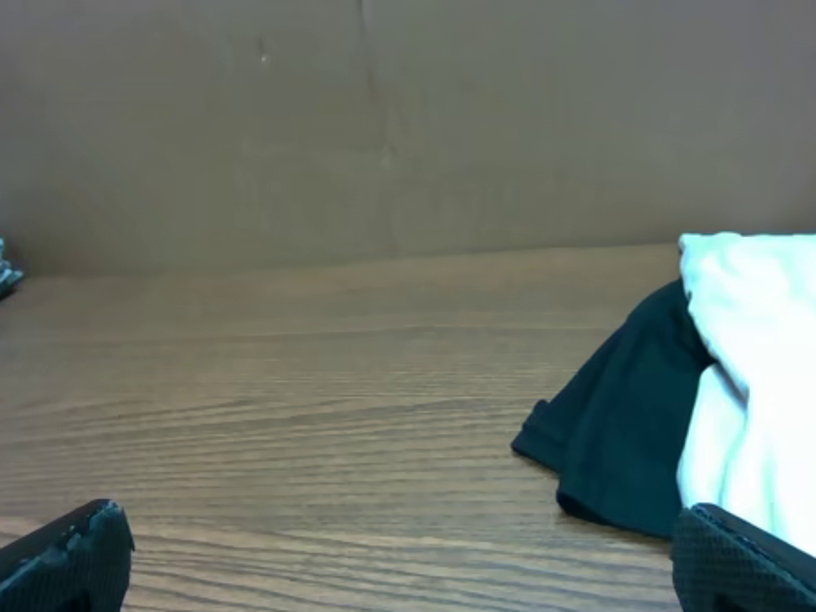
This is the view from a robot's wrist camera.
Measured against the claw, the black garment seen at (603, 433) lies right.
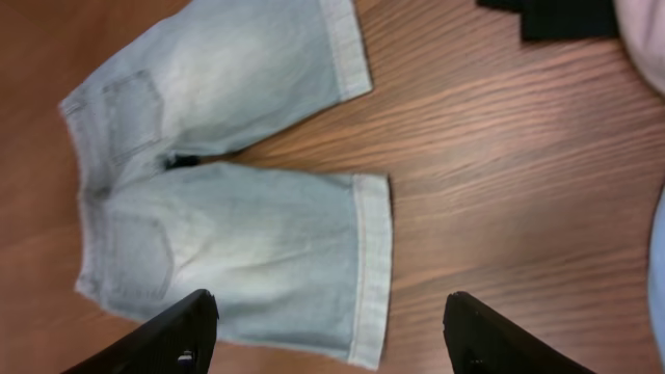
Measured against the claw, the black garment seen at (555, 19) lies right.
